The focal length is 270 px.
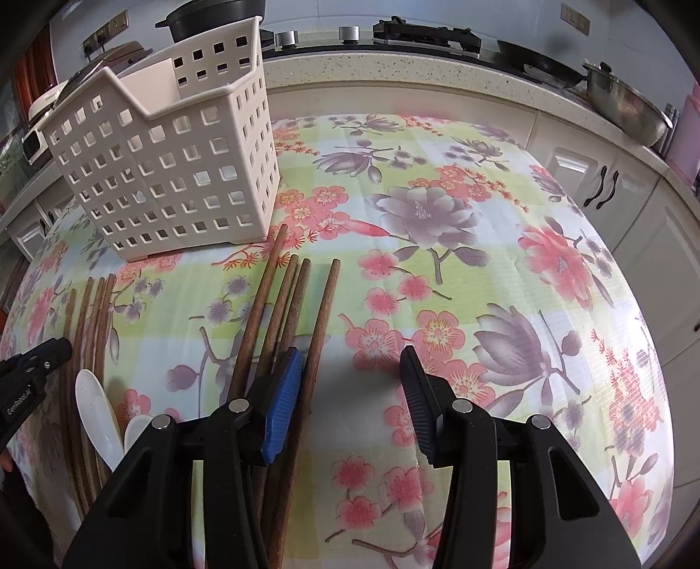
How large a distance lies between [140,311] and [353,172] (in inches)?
8.16

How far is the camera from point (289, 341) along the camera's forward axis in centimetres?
13.4

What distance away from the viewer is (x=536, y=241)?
17.9cm

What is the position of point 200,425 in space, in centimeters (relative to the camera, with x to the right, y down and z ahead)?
(-4.8, 4.3, 6.8)

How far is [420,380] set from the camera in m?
0.09

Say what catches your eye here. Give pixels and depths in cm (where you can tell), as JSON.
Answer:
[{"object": "kitchen counter", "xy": [415, 75], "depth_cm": 25.9}, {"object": "floral cloth", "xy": [460, 263], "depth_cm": 16.5}, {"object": "basket", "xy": [170, 162], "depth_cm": 11.3}, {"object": "white spoon", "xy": [94, 407]}, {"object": "chopstick group", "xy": [285, 306], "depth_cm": 14.6}]

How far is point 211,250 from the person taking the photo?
17.4 cm

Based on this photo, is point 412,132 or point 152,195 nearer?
point 152,195

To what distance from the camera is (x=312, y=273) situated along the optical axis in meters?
0.16

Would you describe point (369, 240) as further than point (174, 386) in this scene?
Yes

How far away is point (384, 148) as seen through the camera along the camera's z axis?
25.7cm

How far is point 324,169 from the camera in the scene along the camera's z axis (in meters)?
0.23

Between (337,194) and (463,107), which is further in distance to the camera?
(463,107)

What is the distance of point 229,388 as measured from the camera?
0.388ft

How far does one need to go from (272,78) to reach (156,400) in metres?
0.35

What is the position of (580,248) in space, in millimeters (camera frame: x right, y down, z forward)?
(208, -37, 178)

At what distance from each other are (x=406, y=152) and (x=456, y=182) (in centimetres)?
6.6

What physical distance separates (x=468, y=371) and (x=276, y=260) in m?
0.13
